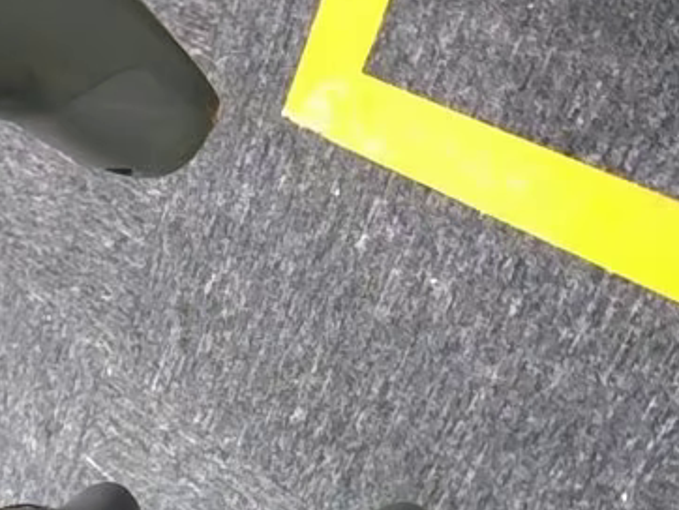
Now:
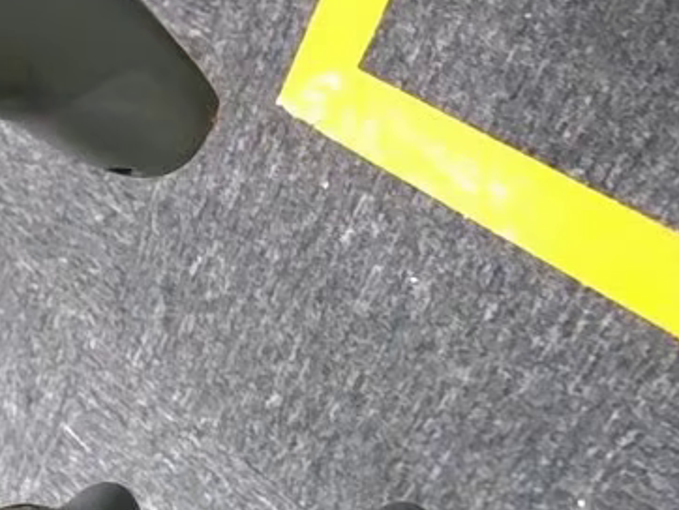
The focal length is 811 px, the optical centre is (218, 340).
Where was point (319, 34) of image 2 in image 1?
[320, 42]
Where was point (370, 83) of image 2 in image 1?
[375, 86]
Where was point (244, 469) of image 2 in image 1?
[272, 488]
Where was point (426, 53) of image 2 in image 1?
[430, 52]
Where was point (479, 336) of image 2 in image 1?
[505, 333]
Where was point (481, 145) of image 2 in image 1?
[492, 139]
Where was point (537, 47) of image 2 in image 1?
[542, 36]
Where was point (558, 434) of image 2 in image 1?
[594, 427]
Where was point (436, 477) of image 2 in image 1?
[470, 481]
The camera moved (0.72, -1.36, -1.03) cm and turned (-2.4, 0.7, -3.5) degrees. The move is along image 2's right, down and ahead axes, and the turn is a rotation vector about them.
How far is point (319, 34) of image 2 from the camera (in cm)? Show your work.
Match in image 1: (320, 42)
Lens distortion: small
Corrected for the turn = (320, 42) rotated by (2.4, -0.7, 3.5) degrees = (331, 10)
Parallax in y = 10 - 34 = -24 px
Pixels from centre = 10 - 340 = -330 px
Depth = (focal length * move down - pixels from centre * move ahead) / parallax = (811 * (-1.36) - (-330) * (-1.03)) / (-24) = (-1102.96 - 339.9) / (-24) = -1442.86 / (-24) = 60.1 cm
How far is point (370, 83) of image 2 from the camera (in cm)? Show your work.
Match in image 1: (375, 86)
Lens distortion: small
Corrected for the turn = (375, 86) rotated by (2.4, -0.7, 3.5) degrees = (383, 59)
Parallax in y = 59 - 83 = -24 px
Pixels from centre = 59 - 340 = -281 px
Depth = (focal length * move down - pixels from centre * move ahead) / parallax = (811 * (-1.36) - (-281) * (-1.03)) / (-24) = (-1102.96 - 289.43) / (-24) = -1392.39 / (-24) = 58.0 cm
